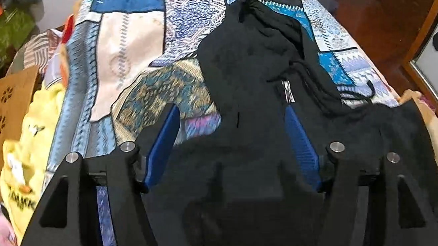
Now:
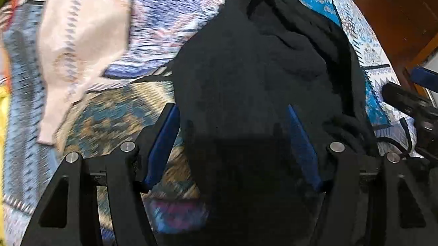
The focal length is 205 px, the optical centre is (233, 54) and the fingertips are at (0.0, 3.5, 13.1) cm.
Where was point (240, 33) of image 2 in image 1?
[234, 28]
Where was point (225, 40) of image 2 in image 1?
[226, 33]
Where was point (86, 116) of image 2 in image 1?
[140, 85]
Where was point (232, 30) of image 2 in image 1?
[230, 28]
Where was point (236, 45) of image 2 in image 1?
[233, 36]
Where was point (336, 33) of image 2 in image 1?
[296, 25]
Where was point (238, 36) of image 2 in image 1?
[234, 31]
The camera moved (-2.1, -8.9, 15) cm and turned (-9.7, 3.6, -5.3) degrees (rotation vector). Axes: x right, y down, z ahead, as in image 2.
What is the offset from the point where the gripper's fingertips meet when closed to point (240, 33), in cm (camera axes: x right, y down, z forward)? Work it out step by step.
Match in image 1: (234, 28)
Lens distortion: small
Corrected for the turn = (234, 28) rotated by (9.7, -3.6, 5.3) degrees = (225, -9)
Disparity in y = -9 − 33 = -42 px
Pixels from centre = -9 − 54 = -63 px
Depth = (focal length × move down − pixels from centre × move ahead) / disparity = (205 × (-8.9) − (-63) × 15) / (-42) = (-1824.5 − (-945)) / (-42) = -879.5 / (-42) = 20.9 cm
Right of the camera = (x − centre x) × depth / focal length = (240 − 233) × 20.9 / 205 = 0.7 cm
Down from the camera = (y − centre y) × depth / focal length = (33 − 54) × 20.9 / 205 = -2.1 cm
Offset = (right, down, depth) − fingertips = (0.7, -2.1, 20.9) − (0.0, 3.5, 13.1) = (0.7, -5.6, 7.8) cm
Between the fingers? no
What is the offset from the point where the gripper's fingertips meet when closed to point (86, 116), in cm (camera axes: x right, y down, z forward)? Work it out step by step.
Match in image 1: (140, 85)
Lens distortion: too large to triangulate
Estimated depth ≈ 18.0 cm
Right of the camera ≈ -16.7 cm
Down from the camera ≈ 7.0 cm
Offset = (right, down, depth) − fingertips = (-16.7, 7.0, 18.0) − (0.0, 3.5, 13.1) = (-16.7, 3.5, 4.9) cm
Between the fingers? no
